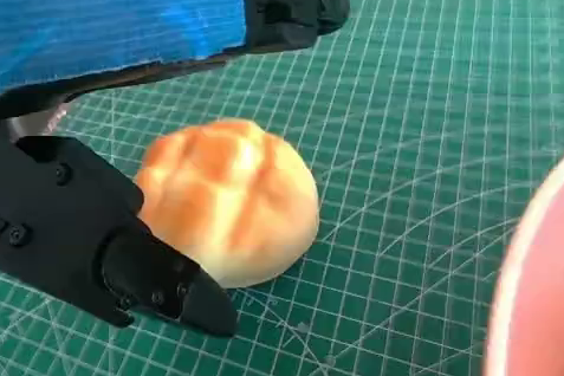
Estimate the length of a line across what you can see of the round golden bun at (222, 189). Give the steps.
Real size ≈ 7.3 cm
Endpoints: (157, 141), (304, 251)
Apparent size = sqrt((304 - 157)^2 + (251 - 141)^2) = 184 px
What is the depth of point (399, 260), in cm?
19.4
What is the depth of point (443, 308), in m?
0.179
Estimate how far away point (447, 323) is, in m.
0.175
